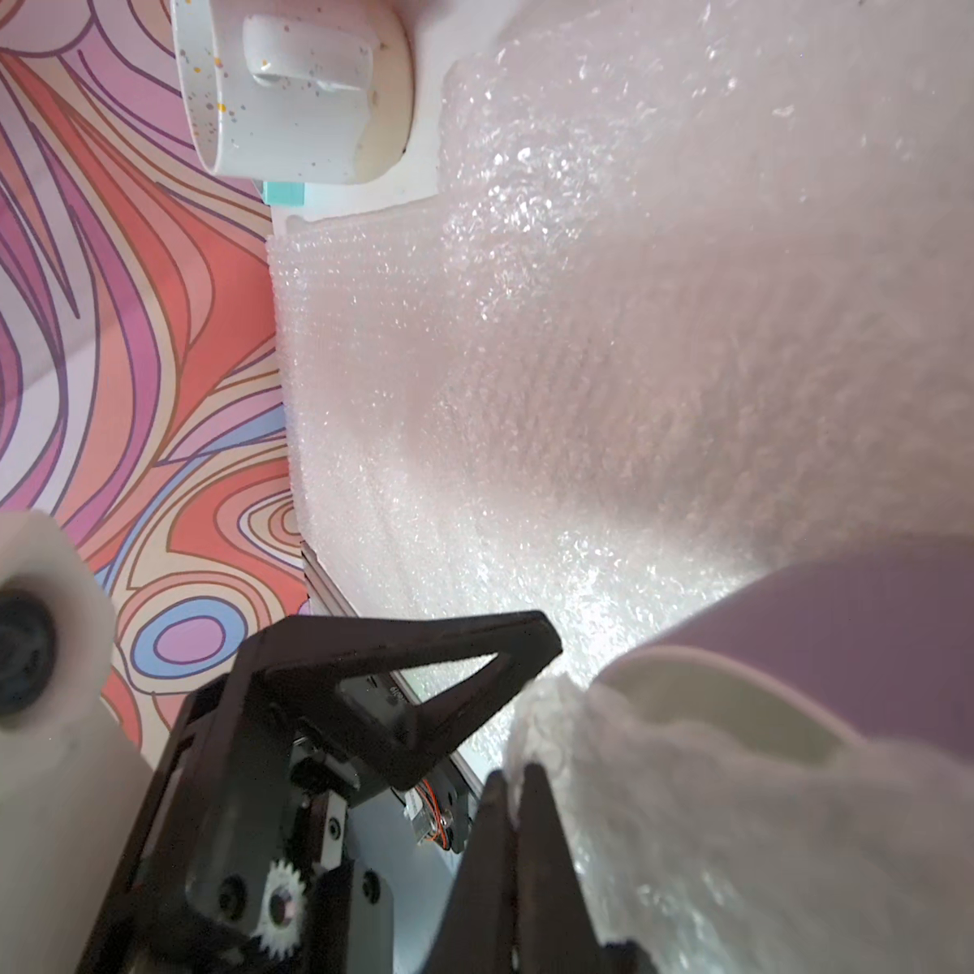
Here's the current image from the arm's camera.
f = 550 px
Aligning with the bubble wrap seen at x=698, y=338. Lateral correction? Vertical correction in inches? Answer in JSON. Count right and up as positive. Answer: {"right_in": 2.1, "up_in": 2.0}
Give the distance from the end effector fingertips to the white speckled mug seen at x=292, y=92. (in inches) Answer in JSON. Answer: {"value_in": 10.5}
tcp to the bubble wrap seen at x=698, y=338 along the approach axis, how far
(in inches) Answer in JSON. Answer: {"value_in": 4.4}
